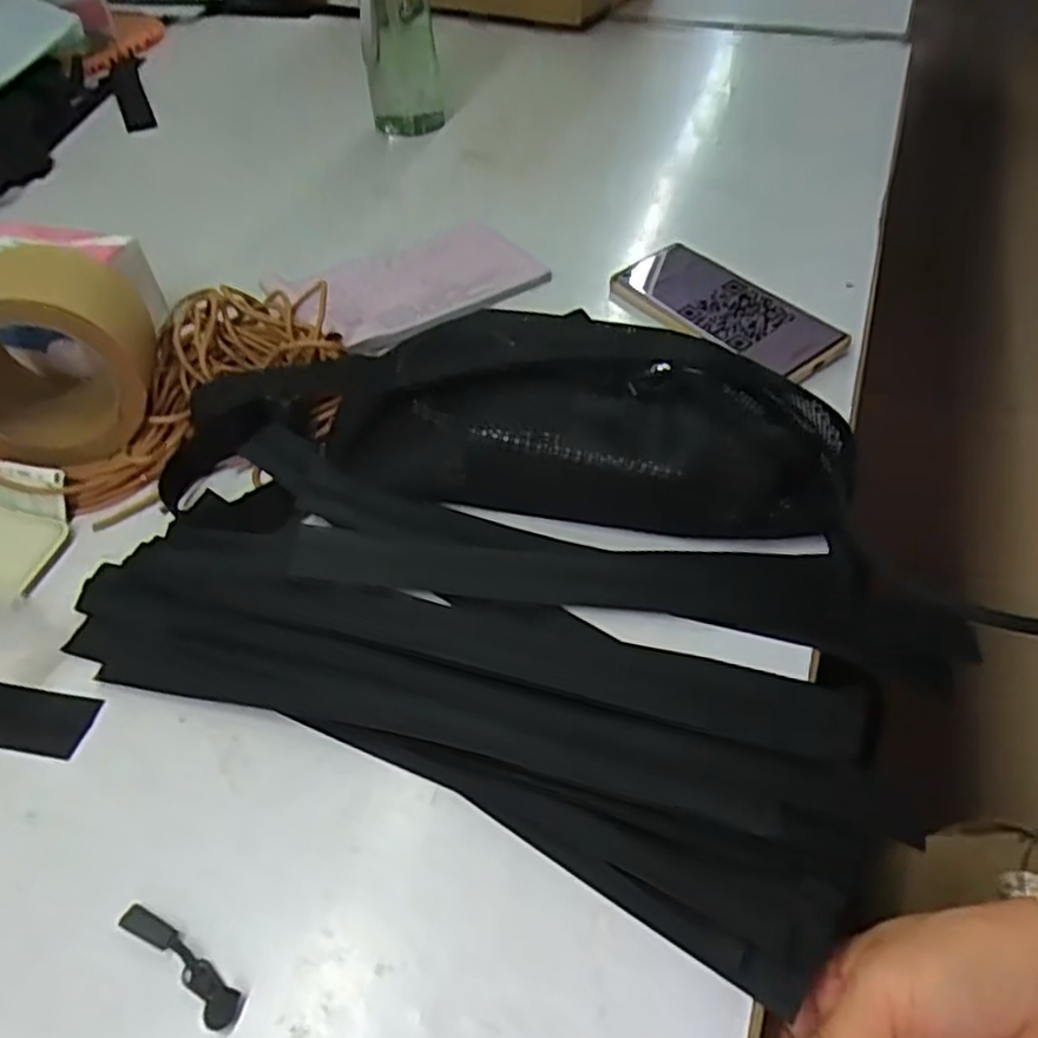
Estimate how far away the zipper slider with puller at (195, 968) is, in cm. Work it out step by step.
Edges: (125, 912), (235, 1023)
Actual size across the view ≈ 6.0 cm
Size in pixels = √((235 − 125)² + (1023 − 912)²) = 156 px
Focal length ≈ 770 px
Distance = focal length × actual size / size in pixels = 770 × 6.0 / 156 = 29.6 cm
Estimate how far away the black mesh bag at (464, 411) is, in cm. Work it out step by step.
Edges: (190, 402), (854, 437)
Actual size across the view ≈ 37.6 cm
Size in pixels = √((854 − 190)² + (437 − 402)²) = 665 px
Distance = focal length × actual size / size in pixels = 770 × 37.6 / 665 = 43.5 cm
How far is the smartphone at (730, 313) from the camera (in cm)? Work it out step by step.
Edges: (632, 264), (831, 362)
Actual size across the view ≈ 15.9 cm
Size in pixels = √((831 − 632)² + (362 − 264)²) = 222 px
Distance = focal length × actual size / size in pixels = 770 × 15.9 / 222 = 55.1 cm
